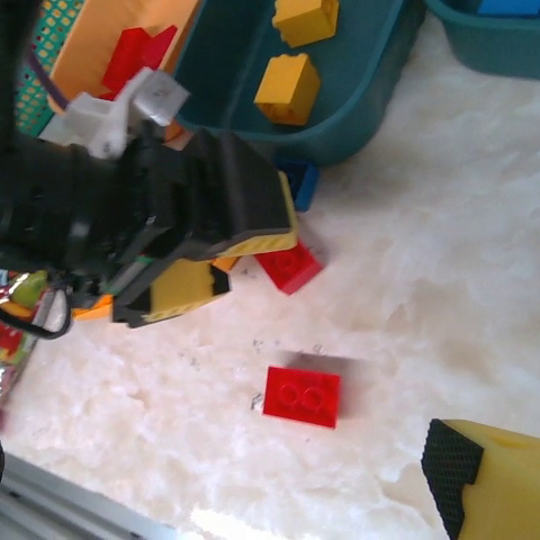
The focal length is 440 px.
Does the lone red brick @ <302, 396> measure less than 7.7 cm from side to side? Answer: yes
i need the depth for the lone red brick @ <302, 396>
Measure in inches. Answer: approx. 10.8 in
